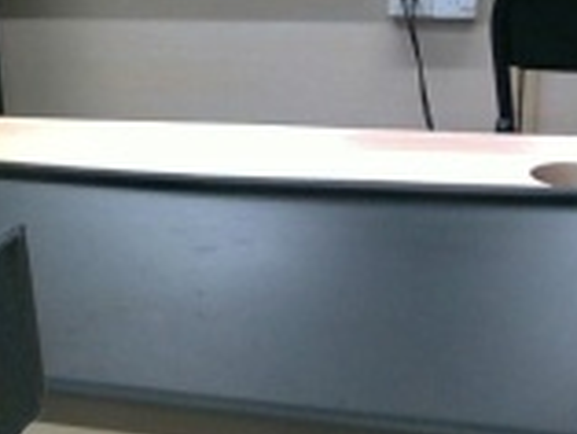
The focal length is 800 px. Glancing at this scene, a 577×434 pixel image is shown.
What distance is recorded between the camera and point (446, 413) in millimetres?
217

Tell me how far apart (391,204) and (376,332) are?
120mm

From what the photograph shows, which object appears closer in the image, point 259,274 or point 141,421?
point 141,421

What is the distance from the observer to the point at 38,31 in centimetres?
176.2

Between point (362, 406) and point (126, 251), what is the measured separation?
5.69 inches

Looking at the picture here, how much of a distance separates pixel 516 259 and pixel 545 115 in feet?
4.114

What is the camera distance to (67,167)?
0.420 m

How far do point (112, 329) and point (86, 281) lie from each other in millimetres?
41

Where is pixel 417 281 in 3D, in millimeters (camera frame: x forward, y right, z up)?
(295, 48, -24)

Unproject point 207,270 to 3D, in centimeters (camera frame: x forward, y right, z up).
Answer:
(31.4, -3.1, -2.0)

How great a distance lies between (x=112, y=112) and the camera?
178.3 centimetres

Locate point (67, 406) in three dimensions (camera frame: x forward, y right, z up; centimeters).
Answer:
(24.4, -6.5, -5.6)

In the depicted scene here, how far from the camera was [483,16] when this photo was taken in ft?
4.971

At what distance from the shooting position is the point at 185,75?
171.0 cm

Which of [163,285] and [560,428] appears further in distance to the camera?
[163,285]

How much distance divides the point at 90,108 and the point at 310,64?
1.676ft

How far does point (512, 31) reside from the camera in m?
0.969

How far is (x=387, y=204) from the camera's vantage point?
14.61 inches

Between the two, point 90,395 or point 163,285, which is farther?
point 163,285

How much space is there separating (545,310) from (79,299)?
16.4 centimetres

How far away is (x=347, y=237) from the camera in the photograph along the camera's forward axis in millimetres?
336
